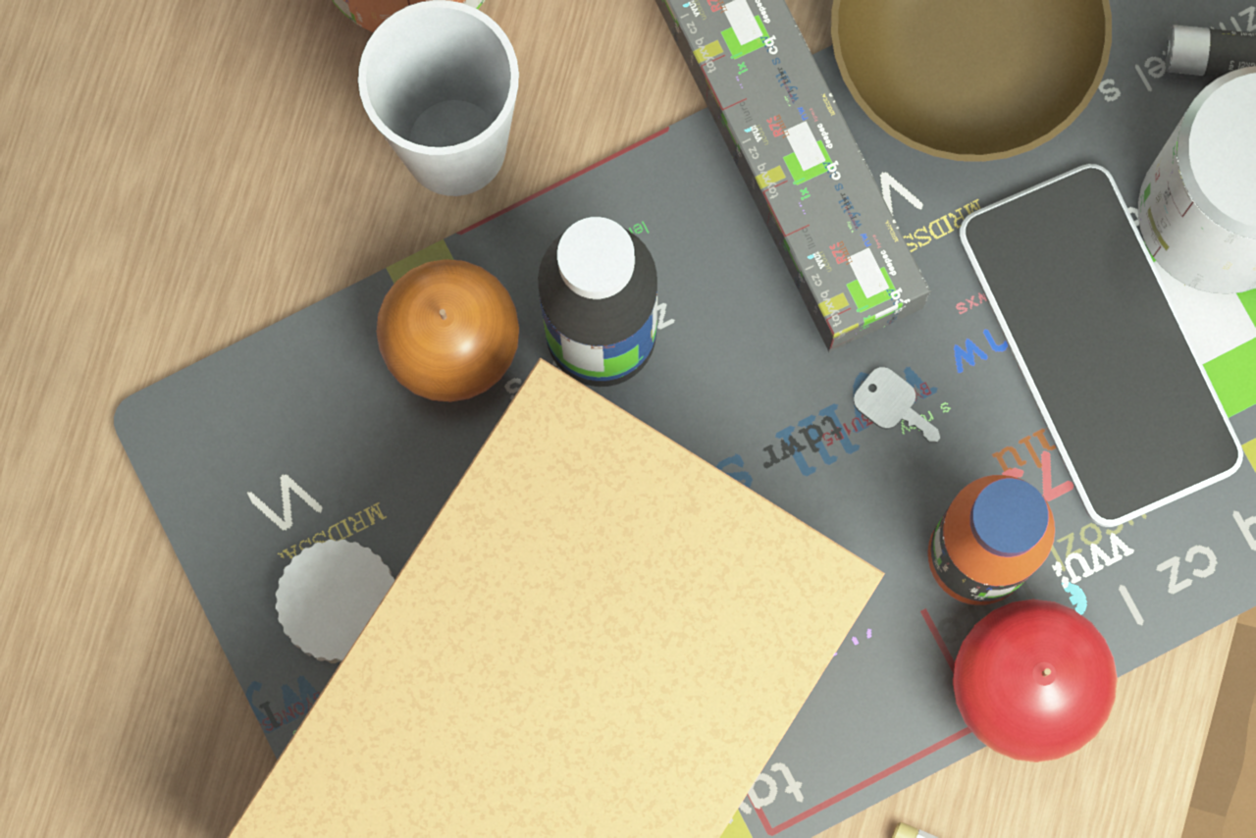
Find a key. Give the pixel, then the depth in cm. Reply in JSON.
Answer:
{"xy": [891, 403], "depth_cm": 134.4}

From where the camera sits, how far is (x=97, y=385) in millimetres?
1353

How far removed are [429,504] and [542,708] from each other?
14.1cm

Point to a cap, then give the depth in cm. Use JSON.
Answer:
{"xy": [331, 597], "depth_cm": 131.9}

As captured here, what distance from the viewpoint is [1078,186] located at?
1.35m

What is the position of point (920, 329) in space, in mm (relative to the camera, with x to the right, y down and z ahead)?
(129, -40, 1353)

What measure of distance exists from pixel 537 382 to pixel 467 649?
4.45 inches

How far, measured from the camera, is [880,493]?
1.34m

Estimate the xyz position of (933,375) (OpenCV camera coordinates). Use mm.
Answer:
(134, -19, 1349)

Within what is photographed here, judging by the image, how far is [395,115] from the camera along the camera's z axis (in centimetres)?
133.3

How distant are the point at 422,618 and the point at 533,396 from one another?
0.10m

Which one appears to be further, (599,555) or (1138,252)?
(1138,252)

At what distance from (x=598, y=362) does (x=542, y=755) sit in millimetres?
171

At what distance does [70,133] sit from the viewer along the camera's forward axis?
1373 mm

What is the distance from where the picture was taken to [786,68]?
1.34 m

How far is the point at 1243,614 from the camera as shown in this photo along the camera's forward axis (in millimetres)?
2005

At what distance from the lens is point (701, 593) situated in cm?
124.4

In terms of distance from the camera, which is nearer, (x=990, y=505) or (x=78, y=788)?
(x=990, y=505)
